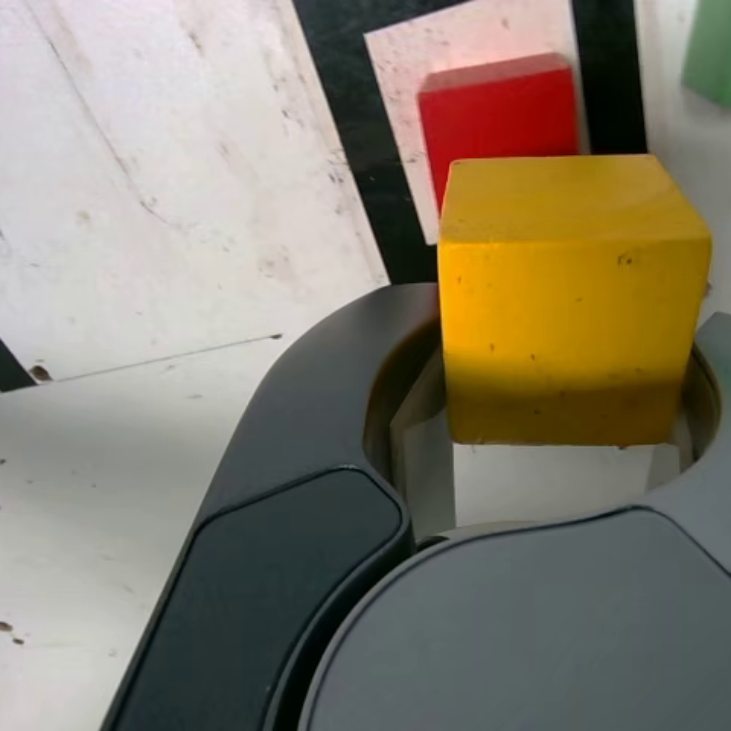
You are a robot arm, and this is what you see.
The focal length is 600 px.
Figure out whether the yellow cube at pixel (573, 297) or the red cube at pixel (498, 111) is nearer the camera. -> The yellow cube.
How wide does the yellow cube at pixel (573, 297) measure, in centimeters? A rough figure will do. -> 4 centimeters.
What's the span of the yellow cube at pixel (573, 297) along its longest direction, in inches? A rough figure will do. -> 2 inches.
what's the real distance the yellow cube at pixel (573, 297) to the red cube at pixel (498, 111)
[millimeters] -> 89 millimeters.
